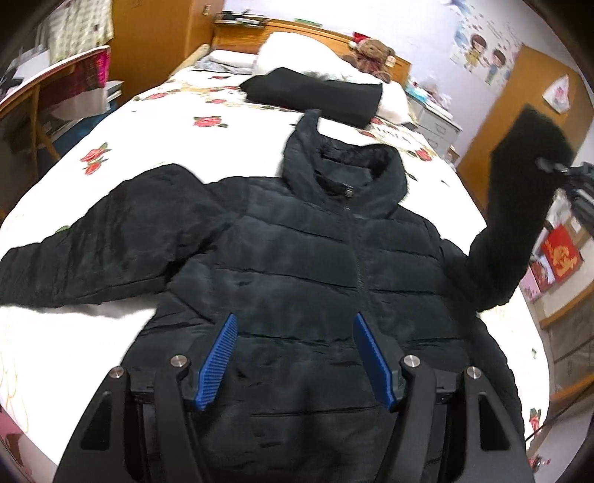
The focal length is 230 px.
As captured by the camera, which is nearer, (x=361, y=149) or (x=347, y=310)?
(x=347, y=310)

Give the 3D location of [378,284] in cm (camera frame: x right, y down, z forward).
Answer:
(10.4, 3.6, 26.6)

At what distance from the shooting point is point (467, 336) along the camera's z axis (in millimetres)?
226

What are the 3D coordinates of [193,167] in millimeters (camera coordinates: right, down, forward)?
(-195, -173, 396)

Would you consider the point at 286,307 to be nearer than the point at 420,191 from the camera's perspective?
Yes

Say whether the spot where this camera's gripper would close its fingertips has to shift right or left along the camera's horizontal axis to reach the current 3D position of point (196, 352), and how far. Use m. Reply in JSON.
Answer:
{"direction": "left", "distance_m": 0.036}

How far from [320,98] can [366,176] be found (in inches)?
21.00

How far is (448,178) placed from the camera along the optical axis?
0.734 m

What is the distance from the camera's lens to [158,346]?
5.87 inches

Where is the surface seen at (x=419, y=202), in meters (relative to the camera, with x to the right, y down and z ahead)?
(0.333, -0.139, 0.528)

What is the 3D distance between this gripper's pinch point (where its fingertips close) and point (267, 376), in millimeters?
69

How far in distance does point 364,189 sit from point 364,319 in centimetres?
32.1

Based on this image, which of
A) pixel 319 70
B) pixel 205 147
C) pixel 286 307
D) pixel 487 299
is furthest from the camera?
pixel 319 70

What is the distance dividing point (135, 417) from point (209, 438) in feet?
0.323

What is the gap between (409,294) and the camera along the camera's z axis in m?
0.264

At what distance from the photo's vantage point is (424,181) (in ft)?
2.066

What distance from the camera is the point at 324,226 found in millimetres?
303

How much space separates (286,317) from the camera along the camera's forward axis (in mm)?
204

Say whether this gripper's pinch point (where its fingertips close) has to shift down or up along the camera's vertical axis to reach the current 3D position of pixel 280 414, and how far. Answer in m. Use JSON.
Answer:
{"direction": "down", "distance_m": 0.082}

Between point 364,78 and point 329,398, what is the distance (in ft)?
4.123

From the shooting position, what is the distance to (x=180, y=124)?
0.510 m

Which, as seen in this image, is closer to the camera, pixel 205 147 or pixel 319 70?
pixel 205 147

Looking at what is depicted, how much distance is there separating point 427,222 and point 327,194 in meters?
0.205

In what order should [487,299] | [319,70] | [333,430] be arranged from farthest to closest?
[319,70] > [487,299] > [333,430]

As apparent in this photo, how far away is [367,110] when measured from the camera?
29.11 inches

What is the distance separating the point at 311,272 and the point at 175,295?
0.467 ft

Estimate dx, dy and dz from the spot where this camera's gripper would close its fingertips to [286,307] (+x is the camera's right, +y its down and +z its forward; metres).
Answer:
(-0.006, 0.014, 0.079)
